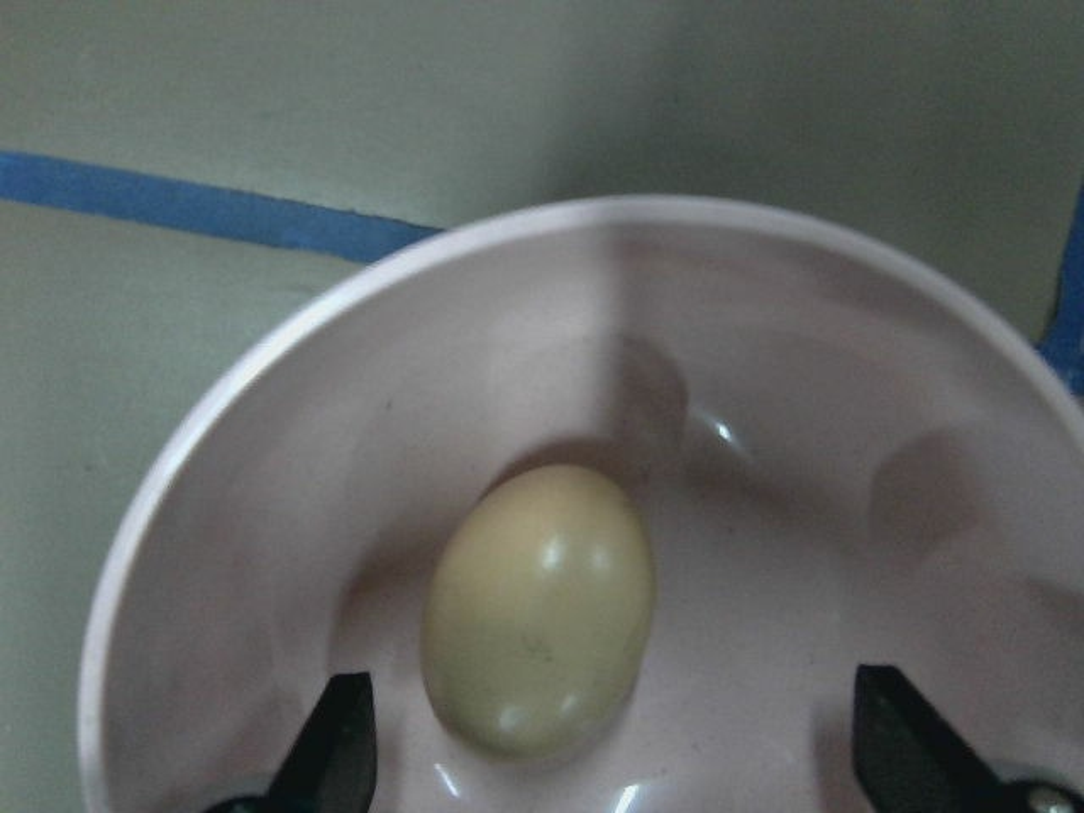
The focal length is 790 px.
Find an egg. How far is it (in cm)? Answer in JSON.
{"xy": [539, 605], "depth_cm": 13.3}
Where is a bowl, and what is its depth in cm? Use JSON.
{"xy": [849, 456], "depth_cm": 14.4}
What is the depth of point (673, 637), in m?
0.170
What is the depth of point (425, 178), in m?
0.160
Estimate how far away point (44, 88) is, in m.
0.152
